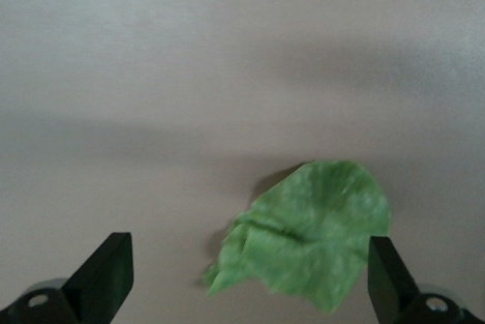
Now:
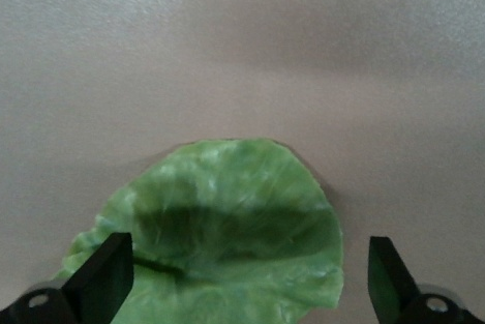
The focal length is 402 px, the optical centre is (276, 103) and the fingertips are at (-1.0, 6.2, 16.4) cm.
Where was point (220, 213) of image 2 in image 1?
[325, 201]
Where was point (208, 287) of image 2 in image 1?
[316, 244]
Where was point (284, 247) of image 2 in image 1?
[359, 222]
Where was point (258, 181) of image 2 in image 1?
[347, 184]
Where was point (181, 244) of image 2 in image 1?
[302, 219]
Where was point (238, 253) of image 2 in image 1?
[334, 224]
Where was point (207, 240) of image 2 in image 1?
[318, 215]
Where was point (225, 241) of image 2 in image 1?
[328, 215]
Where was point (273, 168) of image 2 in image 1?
[355, 177]
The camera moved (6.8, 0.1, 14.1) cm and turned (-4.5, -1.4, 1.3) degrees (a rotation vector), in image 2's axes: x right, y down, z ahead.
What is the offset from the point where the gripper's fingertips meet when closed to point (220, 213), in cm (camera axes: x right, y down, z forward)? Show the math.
Match in image 1: (325, 201)
Lens distortion: small
Corrected for the turn = (325, 201) rotated by (4.5, 1.4, -1.3) degrees = (336, 167)
Parallax in x = 336 - 220 = 116 px
Pixels from centre = 336 - 276 = 60 px
Depth = (focal length × move right - pixels from centre × move ahead) / parallax = (402 × 6.8 - 60 × 14.1) / 116 = (2733.6 - 846) / 116 = 1887.6 / 116 = 16.3 cm
Right of the camera = (x - centre x) × depth / focal length = (220 - 276) × 16.3 / 402 = -2.3 cm
Down from the camera = (y - centre y) × depth / focal length = (213 - 103) × 16.3 / 402 = 4.5 cm
From the fingertips = (right, down, depth) - fingertips = (-2.3, 4.5, 16.3) - (-1.0, 6.2, 16.4) = (-1.3, -1.7, -0.1) cm
Is that point where the fingertips would close? no
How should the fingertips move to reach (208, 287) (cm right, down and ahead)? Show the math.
Match in image 1: (316, 244)
Lens distortion: small
Corrected for the turn = (316, 244) rotated by (4.5, 1.4, -1.3) degrees = (328, 209)
Parallax in x = 328 - 208 = 120 px
Pixels from centre = 328 - 276 = 52 px
Depth = (focal length × move right - pixels from centre × move ahead) / parallax = (402 × 6.8 - 52 × 14.1) / 120 = (2733.6 - 733.2) / 120 = 2000.4 / 120 = 16.7 cm
Right of the camera = (x - centre x) × depth / focal length = (208 - 276) × 16.7 / 402 = -2.8 cm
Down from the camera = (y - centre y) × depth / focal length = (287 - 103) × 16.7 / 402 = 7.6 cm
From the fingertips = (right, down, depth) - fingertips = (-2.8, 7.6, 16.7) - (-1.0, 6.2, 16.4) = (-1.8, 1.4, 0.3) cm
Is that point where the fingertips would close? maybe
